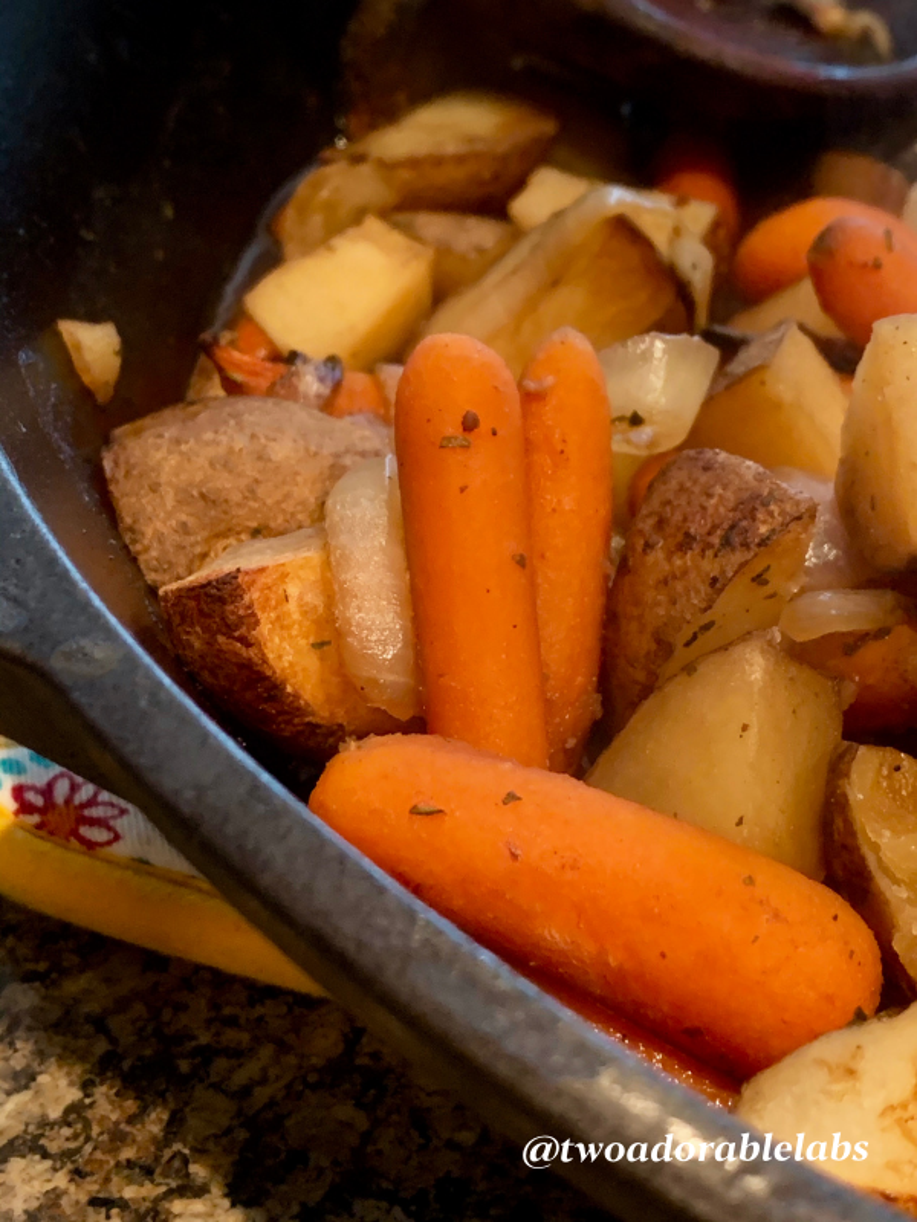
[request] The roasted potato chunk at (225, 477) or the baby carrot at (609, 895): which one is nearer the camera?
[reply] The baby carrot
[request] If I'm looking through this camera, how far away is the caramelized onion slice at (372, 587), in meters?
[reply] About 0.171 m
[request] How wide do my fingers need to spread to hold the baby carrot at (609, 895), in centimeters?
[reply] About 1.9 cm
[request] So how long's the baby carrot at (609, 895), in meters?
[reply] About 0.058 m
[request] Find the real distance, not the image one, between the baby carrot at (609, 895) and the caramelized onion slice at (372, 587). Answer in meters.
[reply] About 0.045 m
